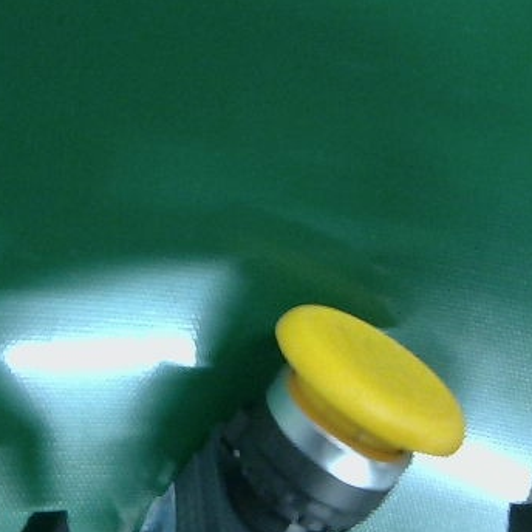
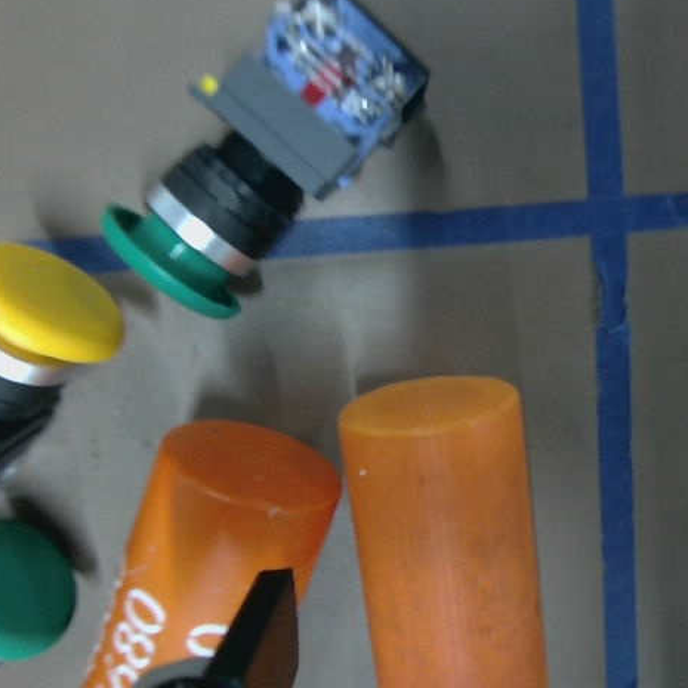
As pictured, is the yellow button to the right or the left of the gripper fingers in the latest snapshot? left
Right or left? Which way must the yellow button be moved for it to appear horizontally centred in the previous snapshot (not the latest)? left
